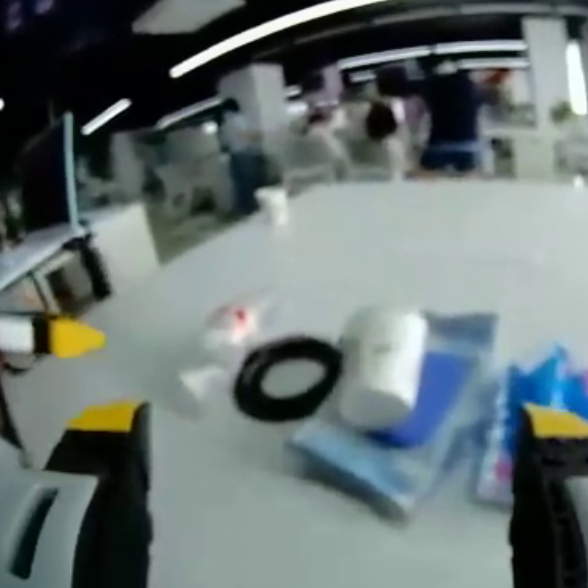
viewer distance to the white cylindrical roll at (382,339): 24 centimeters
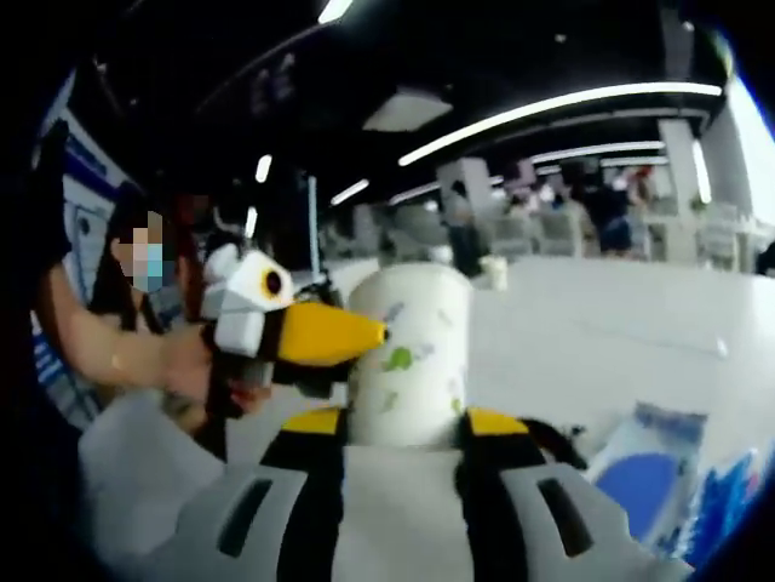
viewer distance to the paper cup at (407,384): 9 centimeters
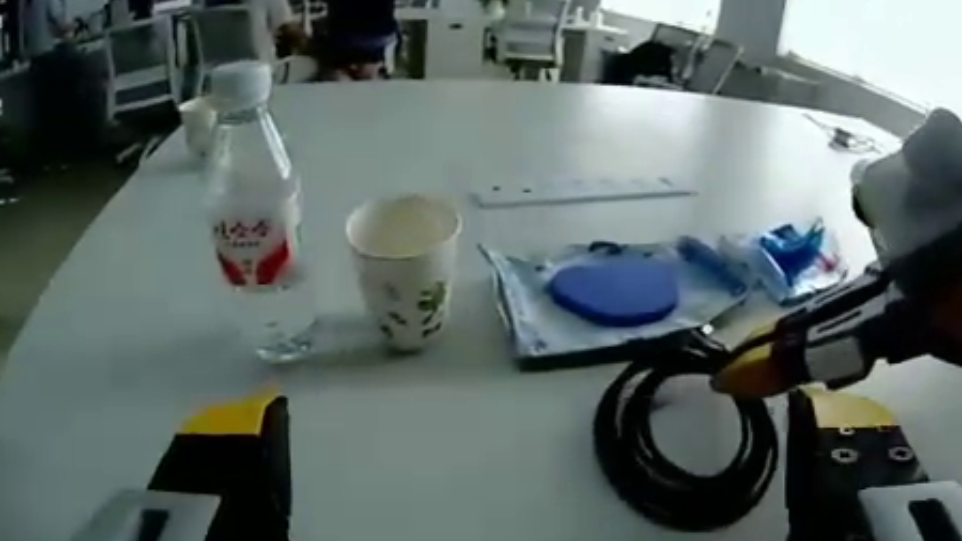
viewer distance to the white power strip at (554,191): 51 centimeters
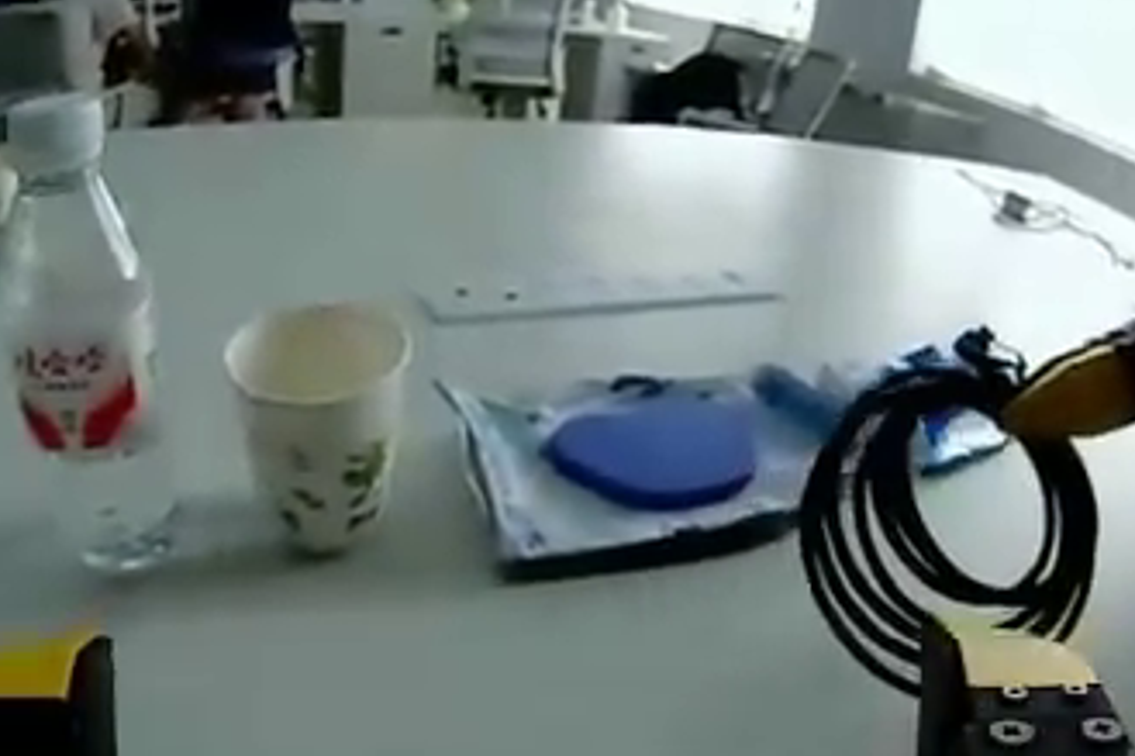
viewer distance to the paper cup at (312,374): 29 centimeters
